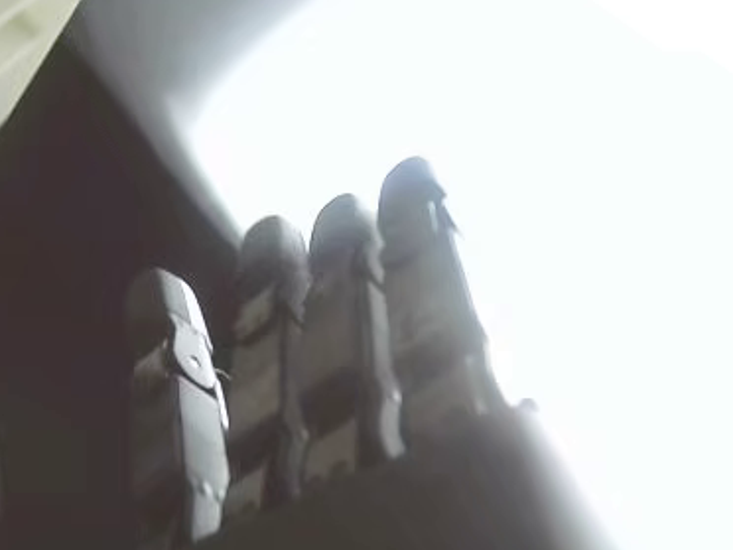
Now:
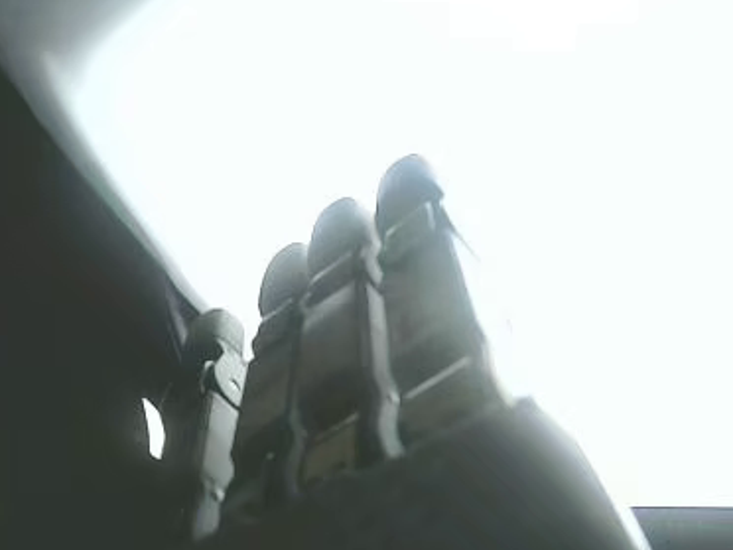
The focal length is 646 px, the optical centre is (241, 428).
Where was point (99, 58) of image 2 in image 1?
[223, 97]
